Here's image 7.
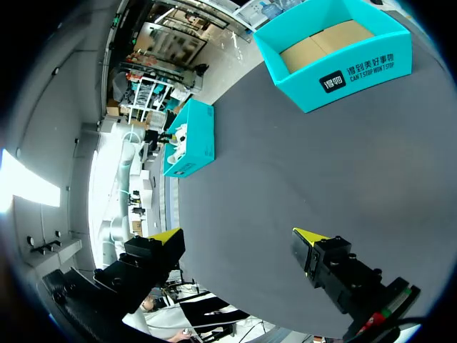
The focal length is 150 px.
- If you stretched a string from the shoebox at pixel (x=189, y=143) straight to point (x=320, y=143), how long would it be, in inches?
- About 19 inches
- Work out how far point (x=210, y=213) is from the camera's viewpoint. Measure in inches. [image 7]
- About 25 inches
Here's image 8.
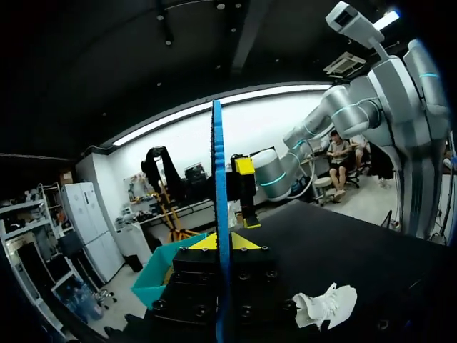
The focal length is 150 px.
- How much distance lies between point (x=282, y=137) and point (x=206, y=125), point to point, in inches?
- About 70 inches
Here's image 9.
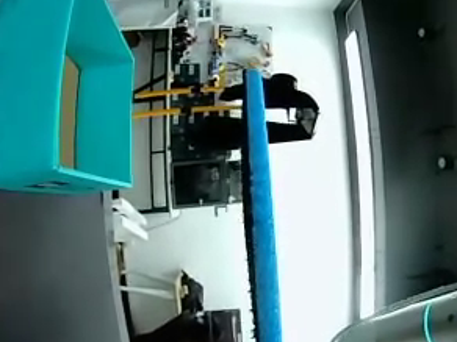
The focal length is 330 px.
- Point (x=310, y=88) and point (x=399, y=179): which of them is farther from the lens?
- Point (x=310, y=88)
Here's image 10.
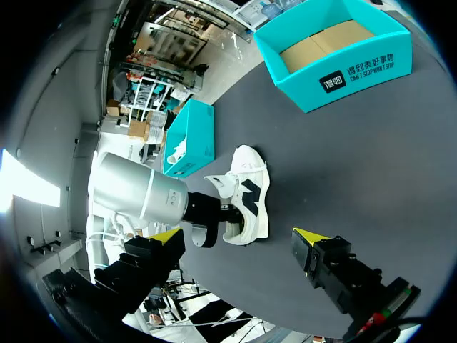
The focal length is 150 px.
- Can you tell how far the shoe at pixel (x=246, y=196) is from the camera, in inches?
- About 15 inches
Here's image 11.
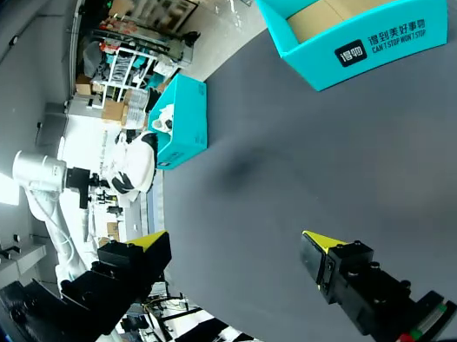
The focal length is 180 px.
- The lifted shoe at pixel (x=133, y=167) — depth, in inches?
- About 13 inches
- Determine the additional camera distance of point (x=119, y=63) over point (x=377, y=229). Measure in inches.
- About 93 inches
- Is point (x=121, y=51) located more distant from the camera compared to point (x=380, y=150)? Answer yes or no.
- Yes
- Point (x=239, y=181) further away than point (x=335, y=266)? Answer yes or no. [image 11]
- Yes
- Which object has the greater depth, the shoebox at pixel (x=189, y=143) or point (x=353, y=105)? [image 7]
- The shoebox at pixel (x=189, y=143)
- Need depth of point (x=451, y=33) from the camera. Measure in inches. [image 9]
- About 98 inches
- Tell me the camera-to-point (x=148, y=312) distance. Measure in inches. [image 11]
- About 60 inches
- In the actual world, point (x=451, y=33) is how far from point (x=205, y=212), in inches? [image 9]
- About 118 inches
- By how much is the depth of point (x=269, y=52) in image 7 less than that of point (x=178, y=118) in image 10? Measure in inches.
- 17 inches
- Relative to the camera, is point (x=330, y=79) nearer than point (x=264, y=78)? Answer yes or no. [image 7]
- Yes
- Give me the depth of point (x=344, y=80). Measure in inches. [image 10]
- About 8 inches
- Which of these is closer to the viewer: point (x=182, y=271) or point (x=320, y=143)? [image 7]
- Point (x=320, y=143)
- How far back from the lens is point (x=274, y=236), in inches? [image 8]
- About 28 inches
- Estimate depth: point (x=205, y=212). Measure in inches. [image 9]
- About 122 inches
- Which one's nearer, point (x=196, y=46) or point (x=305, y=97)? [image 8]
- Point (x=196, y=46)
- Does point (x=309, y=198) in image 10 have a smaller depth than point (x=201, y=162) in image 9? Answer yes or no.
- Yes
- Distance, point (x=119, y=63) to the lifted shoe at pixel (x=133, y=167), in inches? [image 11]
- About 141 inches
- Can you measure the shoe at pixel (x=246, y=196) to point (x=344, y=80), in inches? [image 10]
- About 15 inches
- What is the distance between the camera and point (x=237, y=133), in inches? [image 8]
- About 126 inches
